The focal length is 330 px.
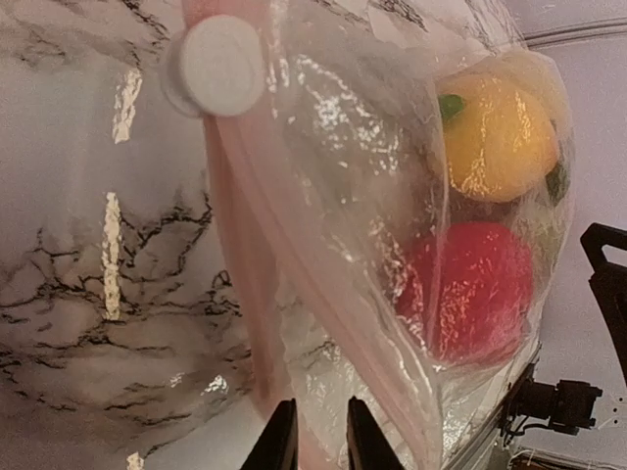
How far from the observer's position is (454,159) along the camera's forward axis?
0.509 ft

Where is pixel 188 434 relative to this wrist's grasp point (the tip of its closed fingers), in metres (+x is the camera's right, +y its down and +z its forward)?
(-0.046, 0.014, 0.002)

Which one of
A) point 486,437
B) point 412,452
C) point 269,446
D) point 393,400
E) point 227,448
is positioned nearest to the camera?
point 269,446

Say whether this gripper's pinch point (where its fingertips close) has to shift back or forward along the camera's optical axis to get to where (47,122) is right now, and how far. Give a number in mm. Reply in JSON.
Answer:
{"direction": "back", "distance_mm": 28}

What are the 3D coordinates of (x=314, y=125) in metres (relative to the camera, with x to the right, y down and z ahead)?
(-0.002, -0.048, 0.132)

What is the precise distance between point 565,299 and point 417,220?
0.644 meters

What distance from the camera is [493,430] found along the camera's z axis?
0.378 metres

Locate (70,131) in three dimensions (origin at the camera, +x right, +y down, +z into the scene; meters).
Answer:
(-0.069, -0.030, 0.070)

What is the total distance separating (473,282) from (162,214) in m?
0.124

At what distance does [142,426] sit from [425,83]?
23.8cm

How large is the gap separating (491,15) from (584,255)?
514 mm

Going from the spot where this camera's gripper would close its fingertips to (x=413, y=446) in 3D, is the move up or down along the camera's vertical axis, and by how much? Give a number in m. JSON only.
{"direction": "down", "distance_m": 0.096}

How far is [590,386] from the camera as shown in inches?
14.27

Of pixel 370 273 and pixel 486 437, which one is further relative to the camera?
pixel 486 437

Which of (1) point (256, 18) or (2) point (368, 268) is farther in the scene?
(2) point (368, 268)

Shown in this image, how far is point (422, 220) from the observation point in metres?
0.179

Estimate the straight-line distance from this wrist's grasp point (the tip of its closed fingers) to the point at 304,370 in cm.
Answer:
3.9

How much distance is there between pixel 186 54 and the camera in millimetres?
93

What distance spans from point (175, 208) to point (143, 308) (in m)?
0.032

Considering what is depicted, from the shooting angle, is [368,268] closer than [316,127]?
No

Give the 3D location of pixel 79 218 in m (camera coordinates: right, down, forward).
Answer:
(-0.066, -0.006, 0.074)

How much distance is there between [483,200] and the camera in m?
0.157

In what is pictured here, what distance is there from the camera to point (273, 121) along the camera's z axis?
0.388ft

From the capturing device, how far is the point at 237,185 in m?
0.109

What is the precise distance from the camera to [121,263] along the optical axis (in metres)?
0.083

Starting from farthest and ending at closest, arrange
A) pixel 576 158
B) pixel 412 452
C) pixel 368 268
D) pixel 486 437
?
pixel 576 158 > pixel 486 437 > pixel 412 452 > pixel 368 268

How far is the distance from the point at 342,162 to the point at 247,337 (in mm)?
83
